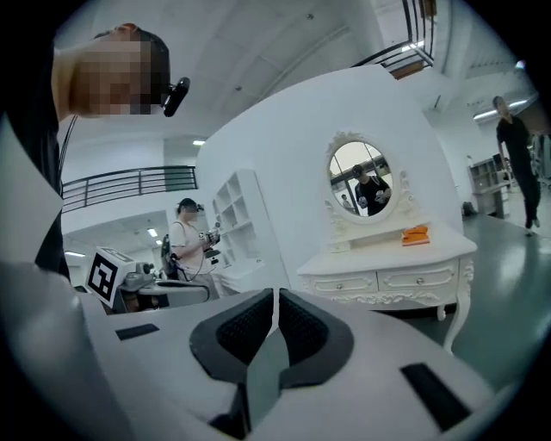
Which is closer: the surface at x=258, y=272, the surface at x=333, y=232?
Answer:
the surface at x=333, y=232
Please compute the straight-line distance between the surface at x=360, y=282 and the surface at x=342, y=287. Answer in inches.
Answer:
roughly 4.2 inches
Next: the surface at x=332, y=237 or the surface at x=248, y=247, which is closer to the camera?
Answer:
the surface at x=332, y=237
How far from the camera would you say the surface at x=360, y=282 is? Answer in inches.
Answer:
roughly 22.9 inches
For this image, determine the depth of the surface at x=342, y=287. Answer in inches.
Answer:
roughly 25.3 inches
